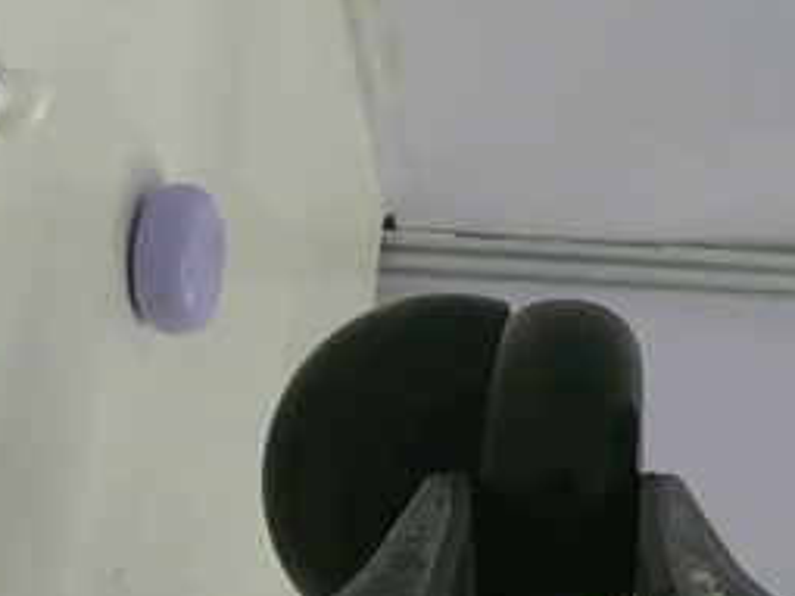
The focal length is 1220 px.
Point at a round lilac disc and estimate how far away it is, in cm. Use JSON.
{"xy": [176, 235], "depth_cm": 38.1}
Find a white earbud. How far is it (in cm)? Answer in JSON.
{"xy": [10, 101], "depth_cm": 27.5}
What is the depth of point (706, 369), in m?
1.022
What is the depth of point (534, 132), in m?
0.888
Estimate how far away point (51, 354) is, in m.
0.323
